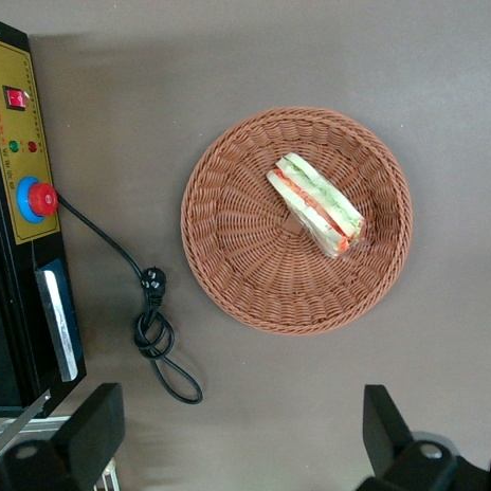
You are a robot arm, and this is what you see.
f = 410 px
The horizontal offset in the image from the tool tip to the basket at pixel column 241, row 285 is 3.5 centimetres left.
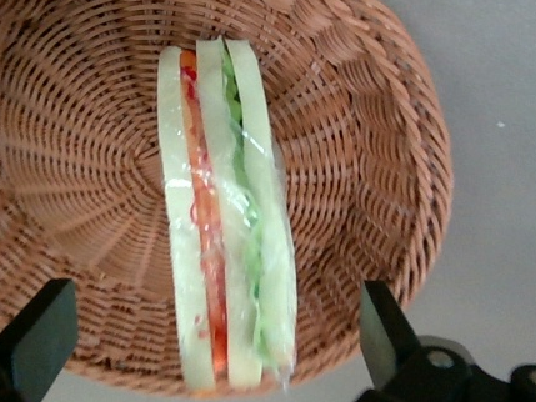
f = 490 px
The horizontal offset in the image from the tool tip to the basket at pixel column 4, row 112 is 13.4 centimetres left.
